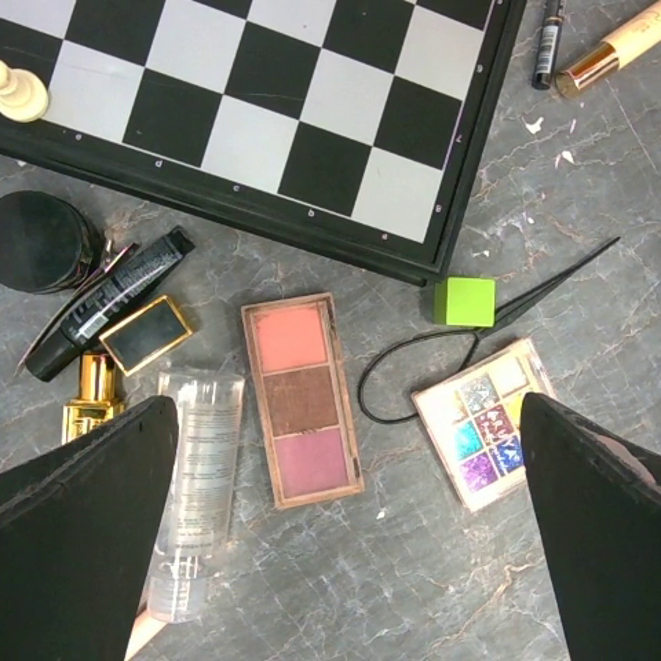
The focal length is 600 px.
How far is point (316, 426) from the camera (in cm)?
30.8
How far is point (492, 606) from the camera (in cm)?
33.0
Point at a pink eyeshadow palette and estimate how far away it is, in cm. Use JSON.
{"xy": [302, 400], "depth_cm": 30.6}
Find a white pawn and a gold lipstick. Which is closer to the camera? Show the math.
White pawn: at (19, 91), depth ≈ 24.3 cm
Gold lipstick: at (90, 393), depth ≈ 28.1 cm
Compare the depths: 24.3 < 28.1
Answer: white pawn
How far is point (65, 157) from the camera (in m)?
0.258
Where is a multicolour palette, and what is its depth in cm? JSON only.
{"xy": [484, 422], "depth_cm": 32.0}
